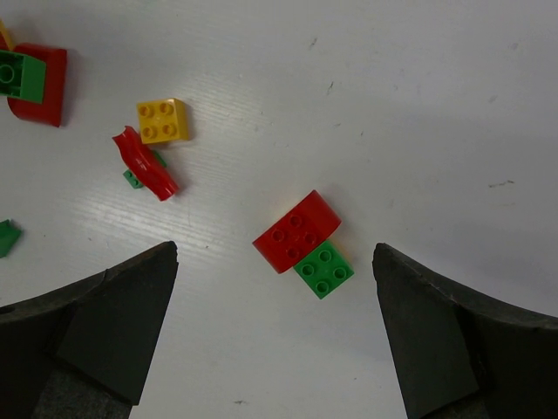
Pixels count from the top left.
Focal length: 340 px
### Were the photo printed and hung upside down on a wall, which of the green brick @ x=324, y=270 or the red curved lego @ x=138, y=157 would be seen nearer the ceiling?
The green brick.

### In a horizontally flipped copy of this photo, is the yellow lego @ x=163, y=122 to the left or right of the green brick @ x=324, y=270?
Right.

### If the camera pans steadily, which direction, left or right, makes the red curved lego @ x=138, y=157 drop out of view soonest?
Right.

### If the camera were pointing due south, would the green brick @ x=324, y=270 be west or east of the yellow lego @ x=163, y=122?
West.

